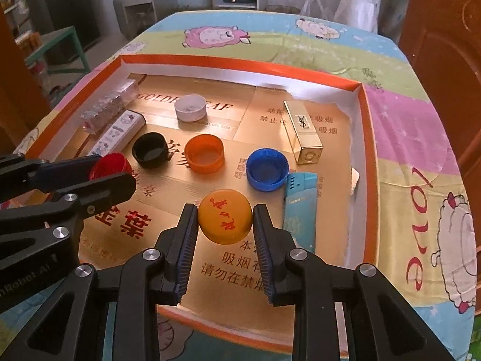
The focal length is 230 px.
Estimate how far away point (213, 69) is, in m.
0.245
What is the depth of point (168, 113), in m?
0.223
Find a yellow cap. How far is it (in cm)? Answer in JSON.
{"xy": [225, 217], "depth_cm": 11.5}
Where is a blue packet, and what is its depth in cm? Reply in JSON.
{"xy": [299, 212], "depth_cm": 13.8}
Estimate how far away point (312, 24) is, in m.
0.395
